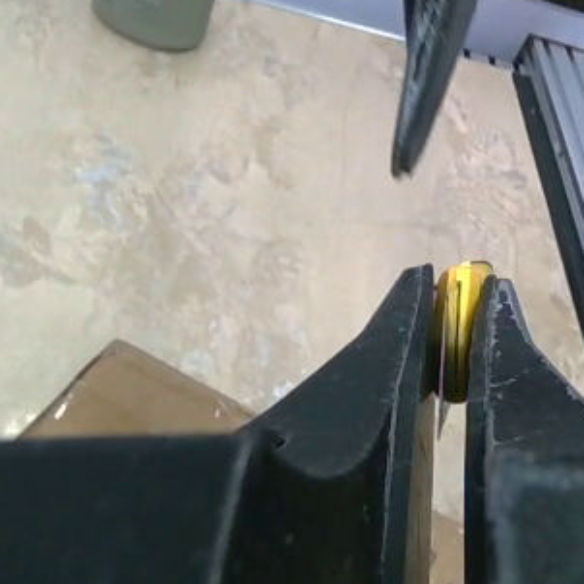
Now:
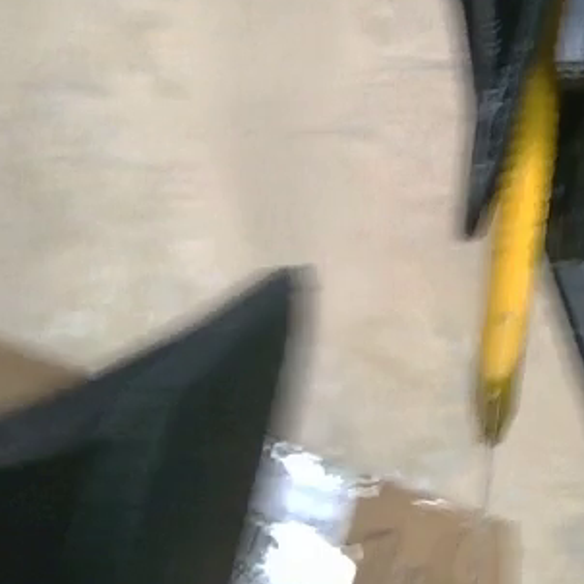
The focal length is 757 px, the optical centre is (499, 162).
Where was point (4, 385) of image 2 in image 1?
[145, 389]
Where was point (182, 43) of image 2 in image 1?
[295, 144]
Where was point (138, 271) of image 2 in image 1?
[243, 325]
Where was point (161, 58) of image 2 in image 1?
[277, 155]
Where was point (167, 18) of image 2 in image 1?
[285, 123]
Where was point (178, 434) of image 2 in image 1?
on the gripper
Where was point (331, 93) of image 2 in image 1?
[413, 193]
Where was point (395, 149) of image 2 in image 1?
[464, 244]
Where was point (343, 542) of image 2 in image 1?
hidden
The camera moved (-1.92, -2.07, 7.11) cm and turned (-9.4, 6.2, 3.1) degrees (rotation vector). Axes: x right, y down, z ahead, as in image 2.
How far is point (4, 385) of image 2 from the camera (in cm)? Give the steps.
Same point in image 1: (145, 389)
Lens distortion: too large to triangulate
Estimated depth: about 25.6 cm
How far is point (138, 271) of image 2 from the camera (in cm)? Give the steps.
Same point in image 1: (243, 325)
Lens distortion: small
With the camera's turn undone = (243, 325) rotated by (9.4, -6.2, -3.1) degrees = (161, 219)
Disparity in y = 219 - 271 = -52 px
Pixels from centre = 219 - 162 = 57 px
Depth = (focal length * move down - pixels from centre * move ahead) / disparity = (757 * (-2.07) - 57 * 7.11) / (-52) = (-1566.99 - 405.27) / (-52) = -1972.26 / (-52) = 37.9 cm
